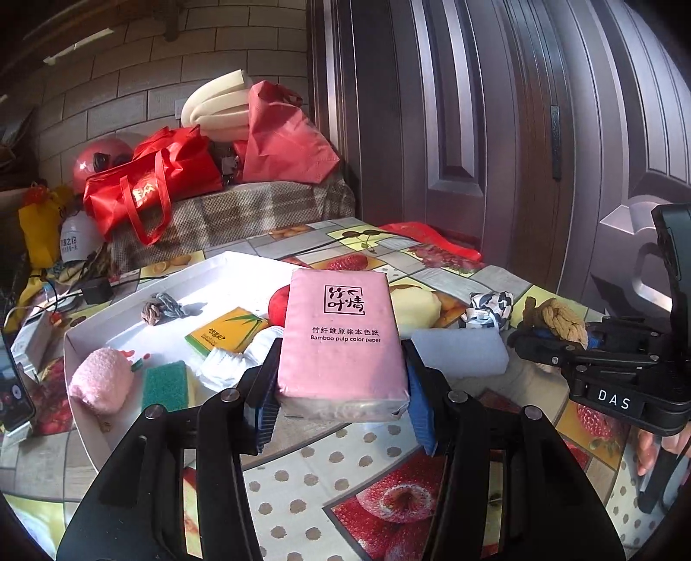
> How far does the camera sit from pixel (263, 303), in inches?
The depth of pixel (263, 303) is 13.0 inches.
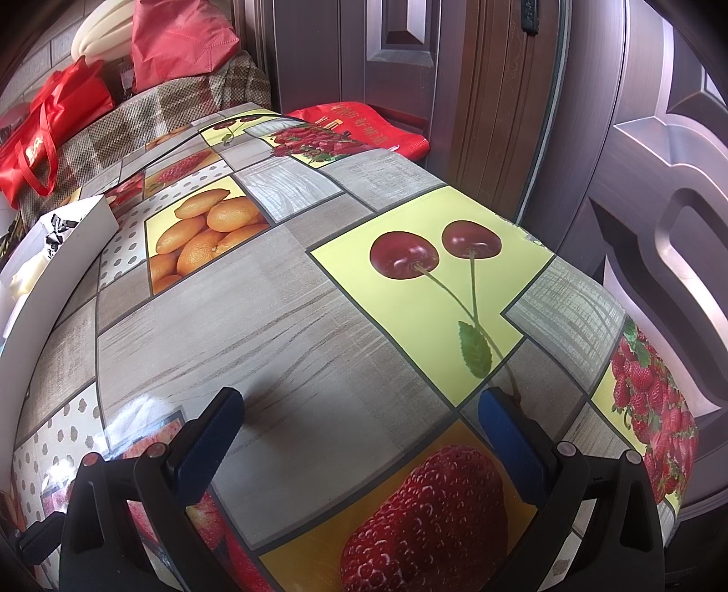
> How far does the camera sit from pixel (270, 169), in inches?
The depth of pixel (270, 169) is 9.0 inches.
